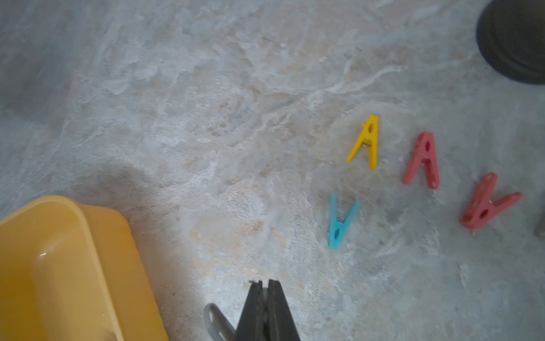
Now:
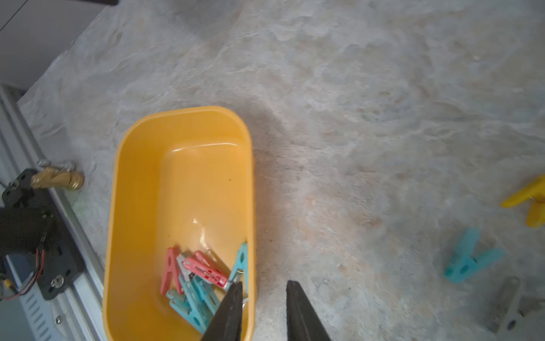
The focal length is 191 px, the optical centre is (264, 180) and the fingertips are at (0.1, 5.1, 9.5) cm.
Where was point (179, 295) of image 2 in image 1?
out of view
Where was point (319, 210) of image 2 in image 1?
[207, 240]
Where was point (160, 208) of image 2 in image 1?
[48, 321]
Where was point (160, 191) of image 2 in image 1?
[43, 304]
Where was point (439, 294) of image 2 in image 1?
[332, 265]
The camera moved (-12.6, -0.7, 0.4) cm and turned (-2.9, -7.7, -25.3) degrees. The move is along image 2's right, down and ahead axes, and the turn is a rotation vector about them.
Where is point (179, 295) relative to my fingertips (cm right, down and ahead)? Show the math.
Same point in image 1: out of view, so can't triangulate
Estimated depth ≈ 24.3 cm
Right of the camera ≈ -10.7 cm
Down from the camera ≈ 13.5 cm
Offset = (right, down, depth) - fingertips = (-10.7, 13.5, 24.3) - (0.1, 5.1, 9.5) = (-10.8, 8.4, 14.8) cm
Would the fingertips close on that exact spot? no
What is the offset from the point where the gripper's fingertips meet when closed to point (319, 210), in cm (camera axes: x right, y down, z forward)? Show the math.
Same point in image 1: (207, 240)
Lens distortion: small
With the camera's turn undone = (207, 240) rotated by (2.9, 7.7, 25.3) degrees = (217, 205)
Shift in x = 217 - 319 = -102 px
Pixels from centre = 217 - 264 = -47 px
Depth = (focal length · move right - pixels from centre · move ahead) / shift = (191 · (-12.6) - (-47) · 0.4) / (-102) = (-2406.6 - (-18.8)) / (-102) = -2387.8 / (-102) = 23.4 cm
Right of the camera ≈ 6.8 cm
Down from the camera ≈ 3.4 cm
Offset = (right, down, depth) - fingertips = (6.8, 3.4, 23.4) - (0.1, 5.1, 9.5) = (6.7, -1.7, 13.9) cm
Would the fingertips close on that exact spot? no
